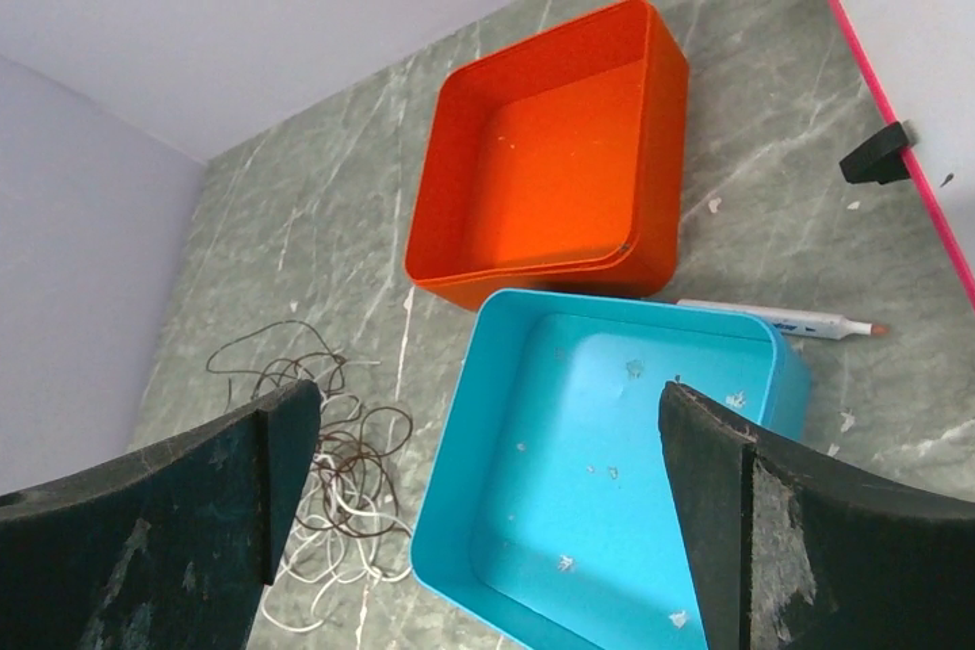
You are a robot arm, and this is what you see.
(1) Hooking the marker located at [800, 324] and towing it rightward across the picture would take it which way, toward the centre or away from the centre?
Solution: Away from the centre
(2) If the gripper's lateral error is its position minus the marker located at [800, 324]'s, with leftward positive in the camera view, is that error positive or negative?
Solution: Positive
